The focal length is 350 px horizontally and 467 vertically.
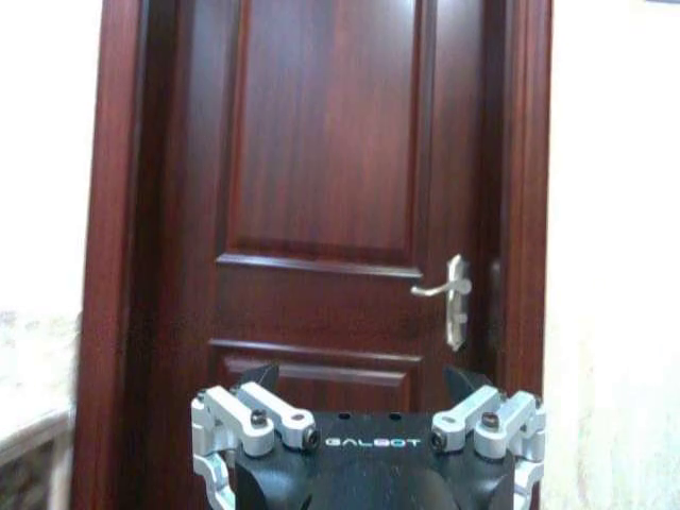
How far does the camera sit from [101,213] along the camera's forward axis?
623 mm

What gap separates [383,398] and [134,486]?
1.650 feet

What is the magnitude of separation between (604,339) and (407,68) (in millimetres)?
545

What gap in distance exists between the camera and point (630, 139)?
2.087 feet

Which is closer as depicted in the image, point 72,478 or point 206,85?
point 72,478

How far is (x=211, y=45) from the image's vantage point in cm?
74.2

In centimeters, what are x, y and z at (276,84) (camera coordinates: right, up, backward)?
(-14.9, 28.4, -74.2)

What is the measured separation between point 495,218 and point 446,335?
0.201 m

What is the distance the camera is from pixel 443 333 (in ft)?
2.366

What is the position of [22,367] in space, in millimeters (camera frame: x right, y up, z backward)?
(-572, -140, -608)

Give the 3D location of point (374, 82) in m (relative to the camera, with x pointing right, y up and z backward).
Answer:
(0.061, 0.287, -0.742)

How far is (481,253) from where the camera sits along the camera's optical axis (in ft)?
2.310

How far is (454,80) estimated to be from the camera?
73.9 cm

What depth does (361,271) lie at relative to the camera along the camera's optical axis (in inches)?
28.69

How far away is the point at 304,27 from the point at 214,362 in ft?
1.869

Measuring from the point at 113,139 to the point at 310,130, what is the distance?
1.219 ft

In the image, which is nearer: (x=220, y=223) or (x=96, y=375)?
(x=96, y=375)

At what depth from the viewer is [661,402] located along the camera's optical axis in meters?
0.614

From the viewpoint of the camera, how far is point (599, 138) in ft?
2.091

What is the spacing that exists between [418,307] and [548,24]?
46.6cm
